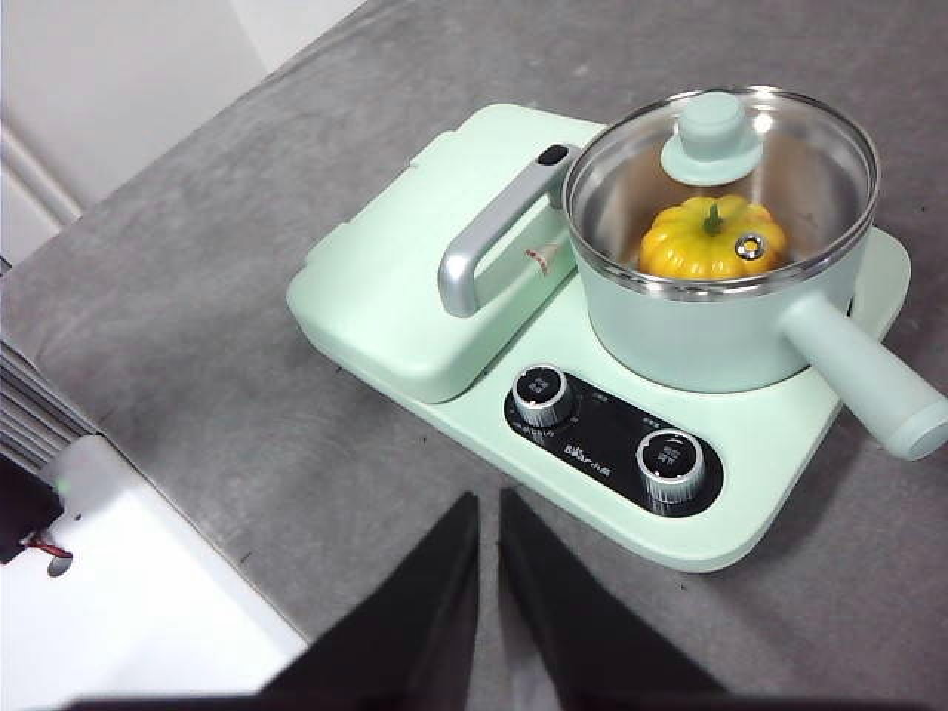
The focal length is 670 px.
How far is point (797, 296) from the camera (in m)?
0.32
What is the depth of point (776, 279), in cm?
30.8
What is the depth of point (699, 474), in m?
0.34
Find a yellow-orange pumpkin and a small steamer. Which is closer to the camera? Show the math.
Yellow-orange pumpkin: at (710, 242), depth ≈ 38.0 cm
Small steamer: at (711, 328), depth ≈ 33.4 cm
Comparison: 33.4 < 38.0
Closer: small steamer
